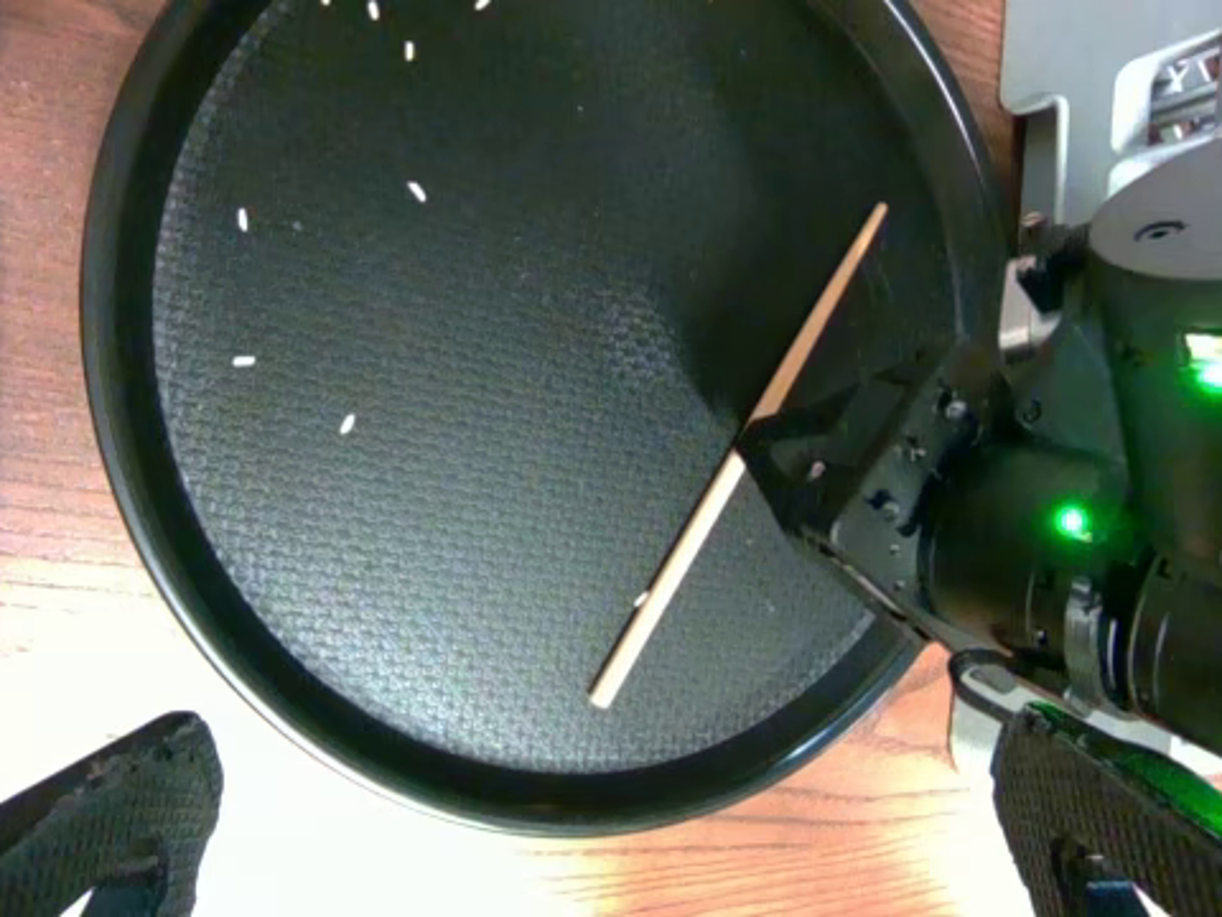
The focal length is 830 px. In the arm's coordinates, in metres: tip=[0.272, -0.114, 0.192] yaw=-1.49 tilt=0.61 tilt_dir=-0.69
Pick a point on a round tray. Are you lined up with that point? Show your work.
Round tray: pixel (477, 225)
Where the gripper would land if lowered straight down: (345, 541)
Offset right in the picture ≈ 0.045 m
Offset up in the picture ≈ 0.109 m
Picture right, in the arm's axes = (cos(yaw), sin(yaw)) = (cos(-1.49), sin(-1.49)) = (0.081, -0.997)
Picture up, in the arm's axes = (-sin(yaw), cos(yaw)) = (0.997, 0.081)
Move = offset right × picture right + offset up × picture up = 0.045 × (0.081, -0.997) + 0.109 × (0.997, 0.081) = (0.112, -0.036) m
Target = tip + move = (0.272, -0.114) + (0.112, -0.036) = (0.384, -0.150) m
Length of the move = √(0.112² + (-0.036)²) = 0.118 m
Lined up (within 0.02 m)? 0.118 ≥ 0.02, so no
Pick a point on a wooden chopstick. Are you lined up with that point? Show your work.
Wooden chopstick: pixel (696, 531)
Where the gripper would land if lowered straight down: (345, 541)
Offset right in the picture ≈ 0.133 m
Offset up in the picture ≈ -0.002 m
Picture right, in the arm's axes = (cos(yaw), sin(yaw)) = (cos(-1.49), sin(-1.49)) = (0.081, -0.997)
Picture up, in the arm's axes = (-sin(yaw), cos(yaw)) = (0.997, 0.081)
Move = offset right × picture right + offset up × picture up = 0.133 × (0.081, -0.997) + (-0.002) × (0.997, 0.081) = (0.009, -0.133) m
Target = tip + move = (0.272, -0.114) + (0.009, -0.133) = (0.281, -0.247) m
Length of the move = √(0.009² + (-0.133)²) = 0.133 m
Lined up (within 0.02 m)? 0.133 ≥ 0.02, so no
